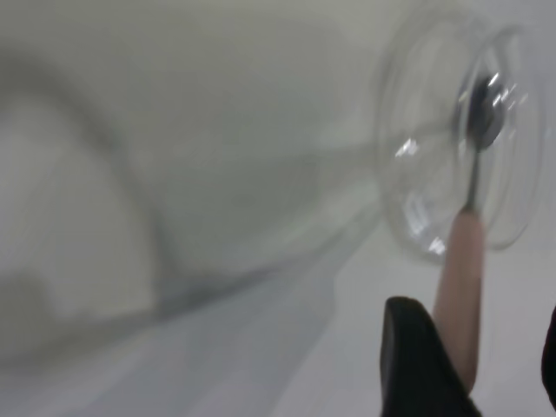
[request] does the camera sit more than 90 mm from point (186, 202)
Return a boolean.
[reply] True
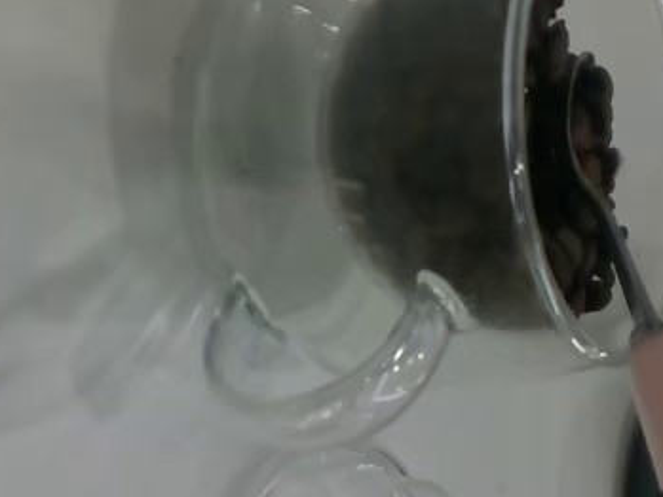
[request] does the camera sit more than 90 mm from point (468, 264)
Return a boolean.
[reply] True
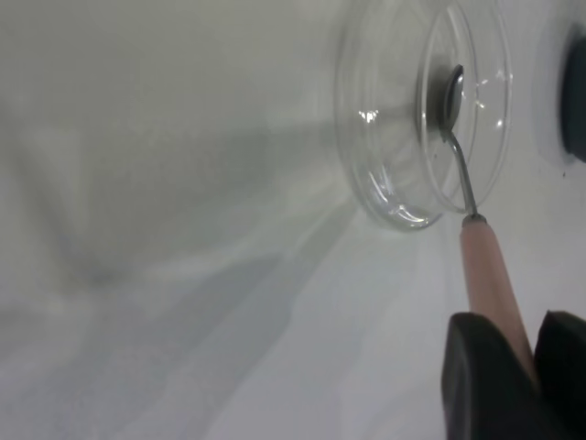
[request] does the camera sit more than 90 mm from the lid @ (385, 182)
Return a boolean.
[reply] True
